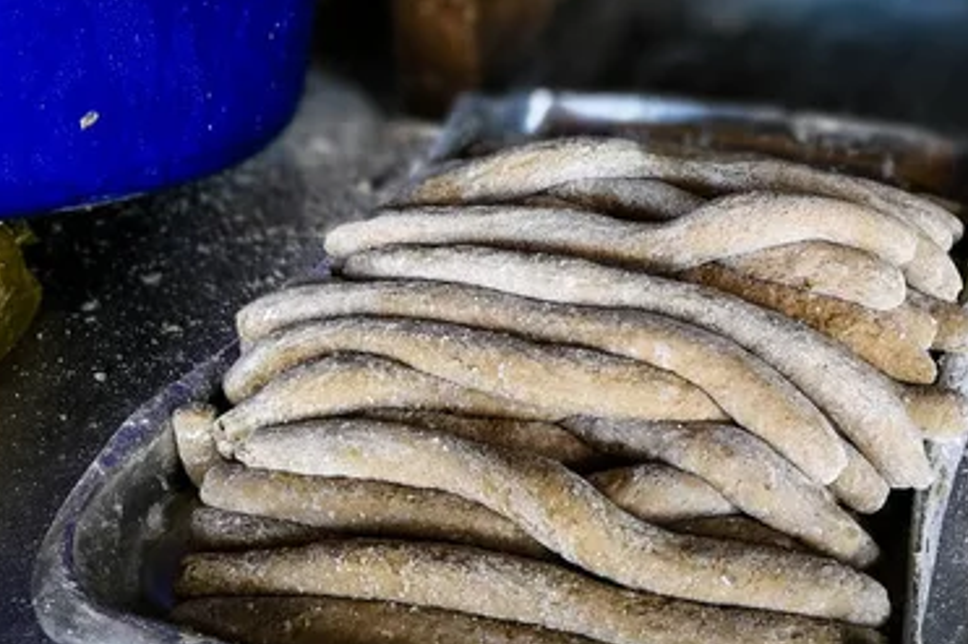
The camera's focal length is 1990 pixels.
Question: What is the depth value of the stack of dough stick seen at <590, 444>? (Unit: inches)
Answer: 41.1

